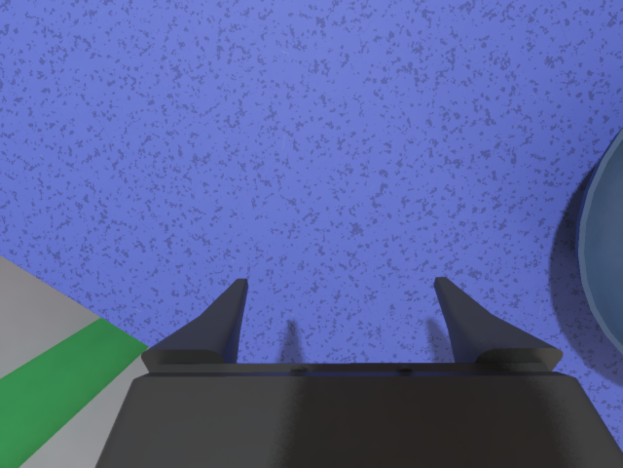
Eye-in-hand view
<question>How far ahead of your fingertips is the spot at pixel x=20, y=455, counting only the way the gripper faces, in centimeters? Format: JSON</question>
<answer>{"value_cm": 0.6}</answer>
<question>How far ahead of your fingertips is the spot at pixel x=532, y=186, counting only the way the gripper faces, in centimeters? Format: JSON</question>
<answer>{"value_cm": 8.5}</answer>
<question>How far ahead of your fingertips is the spot at pixel x=379, y=159, counting only the way the gripper faces, in centimeters? Format: JSON</question>
<answer>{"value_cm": 9.8}</answer>
